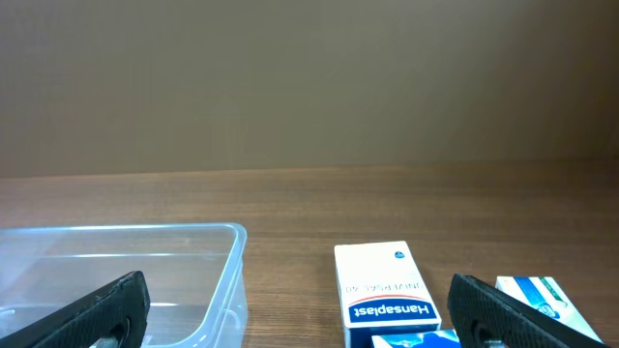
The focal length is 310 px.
Looking through the camera, the Hansaplast box located at [385, 289] is about 289 mm away.
Of point [197, 98] and point [433, 274], the shallower in depth is point [433, 274].
Checking point [281, 110] against point [423, 327], the one with less depth is point [423, 327].
Point [535, 63] appears at a camera distance of 531 mm.
The distance between the lens and point [474, 62] is 535 mm.
The camera depth at point [66, 117] is 619 mm.
The segment joining point [66, 117] and the Hansaplast box located at [385, 289] has a length of 679 mm.
